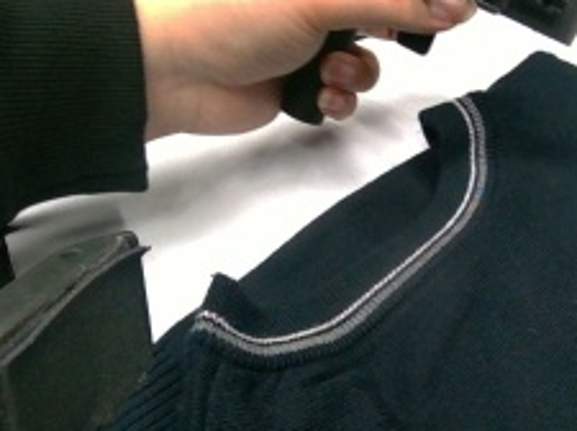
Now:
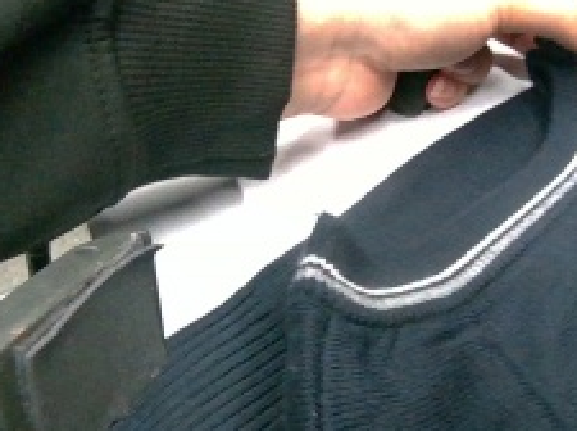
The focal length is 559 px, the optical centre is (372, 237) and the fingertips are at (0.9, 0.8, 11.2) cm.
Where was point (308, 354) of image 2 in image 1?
[196, 394]
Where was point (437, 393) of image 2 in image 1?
[308, 425]
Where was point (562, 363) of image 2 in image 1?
[427, 396]
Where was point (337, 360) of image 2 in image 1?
[221, 399]
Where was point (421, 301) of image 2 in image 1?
[306, 347]
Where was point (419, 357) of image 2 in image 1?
[296, 395]
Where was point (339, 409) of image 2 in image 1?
out of view
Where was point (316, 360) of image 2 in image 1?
[202, 399]
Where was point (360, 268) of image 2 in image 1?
[250, 320]
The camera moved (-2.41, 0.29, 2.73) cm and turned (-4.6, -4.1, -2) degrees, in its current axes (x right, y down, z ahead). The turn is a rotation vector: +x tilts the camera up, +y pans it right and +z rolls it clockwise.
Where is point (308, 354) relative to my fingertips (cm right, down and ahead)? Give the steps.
In image 1: (196, 394)
Lens distortion: small
Corrected for the turn = (196, 394) rotated by (4.6, 4.1, 2) degrees = (237, 339)
Disparity in x = 237 - 308 = -71 px
Pixels from centre = 237 - 372 = -135 px
Depth = (focal length × move right - pixels from centre × move ahead) / disparity = (559 × (-2.41) - (-135) × 2.73) / (-71) = (-1347.19 - (-368.55)) / (-71) = -978.64 / (-71) = 13.8 cm
Right of the camera = (x - centre x) × depth / focal length = (308 - 372) × 13.8 / 559 = -1.6 cm
Down from the camera = (y - centre y) × depth / focal length = (354 - 237) × 13.8 / 559 = 2.9 cm
From the fingertips = (right, down, depth) - fingertips = (-1.6, 2.9, 13.8) - (0.9, 0.8, 11.2) = (-2.5, 2.1, 2.6) cm
Between the fingers? no
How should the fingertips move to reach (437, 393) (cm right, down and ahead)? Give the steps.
In image 1: (308, 425)
Lens distortion: small
Corrected for the turn = (308, 425) rotated by (4.6, 4.1, 2) degrees = (344, 374)
Disparity in x = 344 - 437 = -93 px
Pixels from centre = 344 - 372 = -28 px
Depth = (focal length × move right - pixels from centre × move ahead) / disparity = (559 × (-2.41) - (-28) × 2.73) / (-93) = (-1347.19 - (-76.44)) / (-93) = -1270.75 / (-93) = 13.7 cm
Right of the camera = (x - centre x) × depth / focal length = (437 - 372) × 13.7 / 559 = 1.6 cm
Down from the camera = (y - centre y) × depth / focal length = (393 - 237) × 13.7 / 559 = 3.8 cm
From the fingertips = (right, down, depth) - fingertips = (1.6, 3.8, 13.7) - (0.9, 0.8, 11.2) = (0.7, 3.0, 2.5) cm
Between the fingers? no
